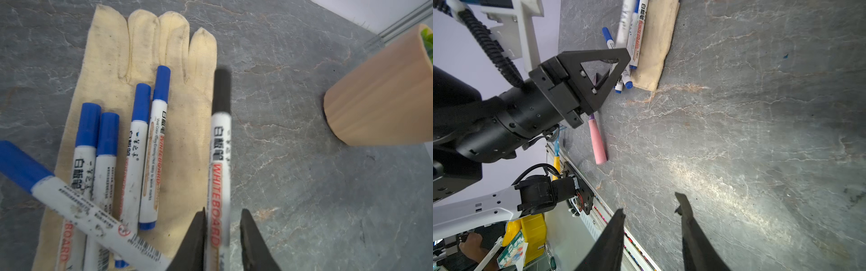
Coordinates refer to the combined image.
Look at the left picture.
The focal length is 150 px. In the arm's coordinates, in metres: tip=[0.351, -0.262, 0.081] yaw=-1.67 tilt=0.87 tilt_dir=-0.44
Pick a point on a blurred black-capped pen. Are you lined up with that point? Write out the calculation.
Blurred black-capped pen: pixel (220, 152)
Going straight down, the gripper lands at: (218, 221)
Offset right in the image ~ -0.009 m
Offset up in the image ~ 0.035 m
Image right, in the arm's axes = (cos(yaw), sin(yaw)) = (cos(-1.67), sin(-1.67)) = (-0.099, -0.995)
Image up, in the arm's axes = (-sin(yaw), cos(yaw)) = (0.995, -0.099)
Move = offset right * image right + offset up * image up = -0.009 * (-0.099, -0.995) + 0.035 * (0.995, -0.099) = (0.036, 0.005) m
Goal = tip + move = (0.351, -0.262) + (0.036, 0.005) = (0.387, -0.257) m
Length of the move = sqrt(0.036**2 + 0.005**2) = 0.036 m
Lined up (within 0.02 m)? 0.036 >= 0.02, so no
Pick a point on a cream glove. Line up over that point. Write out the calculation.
Cream glove: pixel (183, 46)
Going straight down, the gripper lands at: (218, 221)
Offset right in the image ~ -0.026 m
Offset up in the image ~ 0.167 m
Image right, in the arm's axes = (cos(yaw), sin(yaw)) = (cos(-1.67), sin(-1.67)) = (-0.099, -0.995)
Image up, in the arm's axes = (-sin(yaw), cos(yaw)) = (0.995, -0.099)
Move = offset right * image right + offset up * image up = -0.026 * (-0.099, -0.995) + 0.167 * (0.995, -0.099) = (0.169, 0.009) m
Goal = tip + move = (0.351, -0.262) + (0.169, 0.009) = (0.520, -0.253) m
Length of the move = sqrt(0.169**2 + 0.009**2) = 0.169 m
Lined up before moving (within 0.02 m)? 0.169 >= 0.02, so no
